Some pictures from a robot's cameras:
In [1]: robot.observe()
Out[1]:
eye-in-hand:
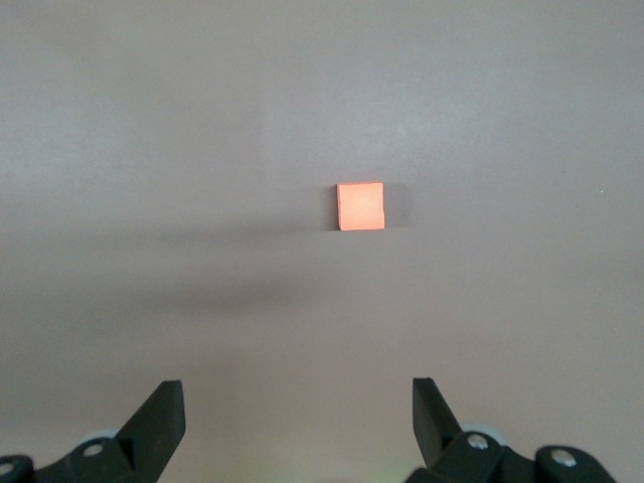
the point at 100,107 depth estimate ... 21.9 in
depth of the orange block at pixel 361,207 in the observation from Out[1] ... 21.8 in
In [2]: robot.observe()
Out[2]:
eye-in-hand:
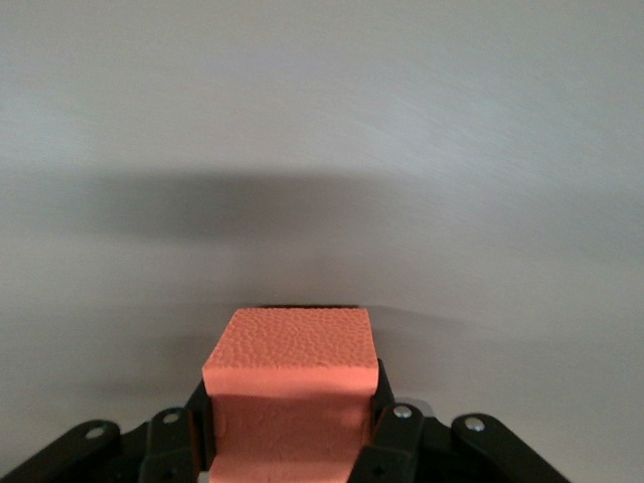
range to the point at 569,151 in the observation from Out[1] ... 22.0 in
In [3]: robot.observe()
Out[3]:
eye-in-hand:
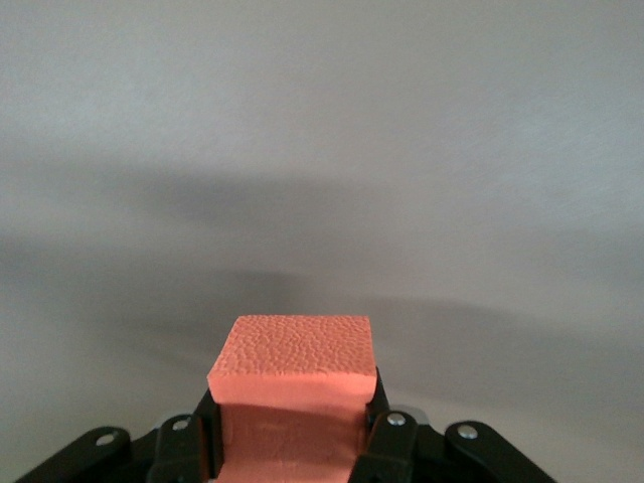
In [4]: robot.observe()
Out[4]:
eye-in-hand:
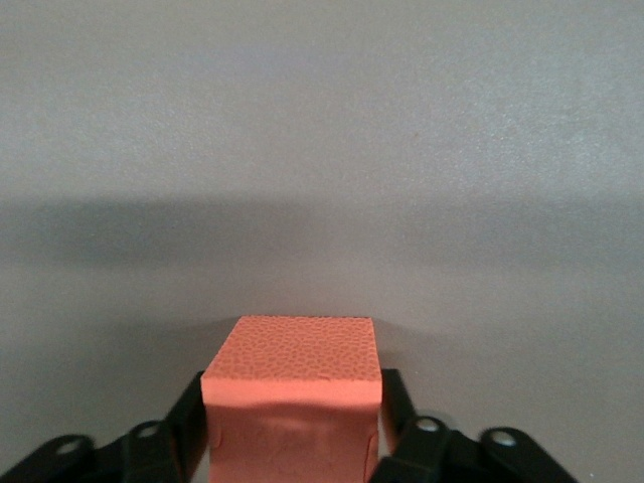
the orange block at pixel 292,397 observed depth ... 4.9 in
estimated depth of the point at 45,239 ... 6.7 in
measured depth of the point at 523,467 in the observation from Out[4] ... 3.6 in
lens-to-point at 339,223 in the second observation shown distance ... 6.6 in
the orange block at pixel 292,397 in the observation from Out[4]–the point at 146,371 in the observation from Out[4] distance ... 3.5 in
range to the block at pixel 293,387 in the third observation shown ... 5.0 in
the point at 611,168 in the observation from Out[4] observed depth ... 6.1 in
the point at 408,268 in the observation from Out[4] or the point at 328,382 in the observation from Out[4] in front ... the point at 328,382 in the observation from Out[4]
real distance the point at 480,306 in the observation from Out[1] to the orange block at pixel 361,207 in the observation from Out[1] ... 9.7 in
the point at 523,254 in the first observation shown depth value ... 23.1 in
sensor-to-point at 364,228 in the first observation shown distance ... 22.0 in
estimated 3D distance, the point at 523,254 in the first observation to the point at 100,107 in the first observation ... 26.0 in
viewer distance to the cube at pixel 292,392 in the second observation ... 5.0 in
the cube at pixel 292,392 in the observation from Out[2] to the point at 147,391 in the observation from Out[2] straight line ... 3.7 in
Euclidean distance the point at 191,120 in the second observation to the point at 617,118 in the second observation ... 6.9 in
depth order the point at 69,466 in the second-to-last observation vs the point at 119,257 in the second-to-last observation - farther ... the point at 119,257 in the second-to-last observation
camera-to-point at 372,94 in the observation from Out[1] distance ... 21.6 in
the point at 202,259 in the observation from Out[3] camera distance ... 11.3 in
